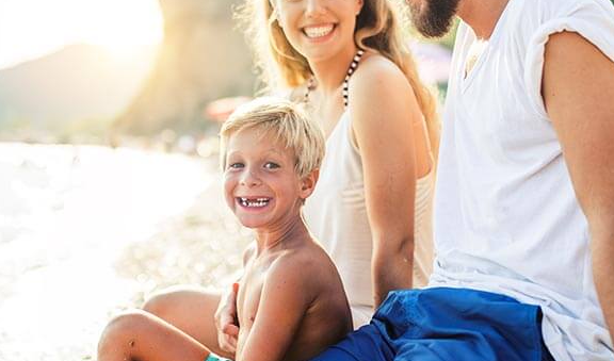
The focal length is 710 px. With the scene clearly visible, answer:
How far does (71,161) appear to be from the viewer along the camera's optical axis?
181 ft

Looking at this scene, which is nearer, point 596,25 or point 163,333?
point 596,25

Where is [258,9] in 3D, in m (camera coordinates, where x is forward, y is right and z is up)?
(3.66, -0.25, 0.89)

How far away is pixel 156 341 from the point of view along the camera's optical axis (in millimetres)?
2368

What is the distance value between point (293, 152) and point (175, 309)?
909 mm

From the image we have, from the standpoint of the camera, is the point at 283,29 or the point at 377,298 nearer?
the point at 377,298

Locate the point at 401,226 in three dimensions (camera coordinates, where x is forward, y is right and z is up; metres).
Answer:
(2.76, 0.37, -0.18)

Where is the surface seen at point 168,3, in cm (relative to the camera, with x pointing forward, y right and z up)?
(7796, -1520, 1949)

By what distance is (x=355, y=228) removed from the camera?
3.00 metres

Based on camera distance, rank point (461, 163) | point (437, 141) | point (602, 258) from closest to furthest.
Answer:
1. point (602, 258)
2. point (461, 163)
3. point (437, 141)

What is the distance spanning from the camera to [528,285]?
2000 millimetres

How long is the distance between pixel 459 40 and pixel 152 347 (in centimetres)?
150

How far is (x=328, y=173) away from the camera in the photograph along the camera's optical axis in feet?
9.91

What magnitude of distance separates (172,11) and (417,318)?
7934cm

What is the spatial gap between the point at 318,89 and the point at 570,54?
5.84 feet

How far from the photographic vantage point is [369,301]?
294cm

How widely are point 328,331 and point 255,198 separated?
1.74ft

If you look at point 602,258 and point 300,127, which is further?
point 300,127

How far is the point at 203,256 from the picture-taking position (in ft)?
33.1

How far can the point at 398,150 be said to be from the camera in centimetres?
276

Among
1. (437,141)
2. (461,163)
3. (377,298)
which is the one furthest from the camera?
(437,141)

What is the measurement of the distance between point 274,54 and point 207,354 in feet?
5.67

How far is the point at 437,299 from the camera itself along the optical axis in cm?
214
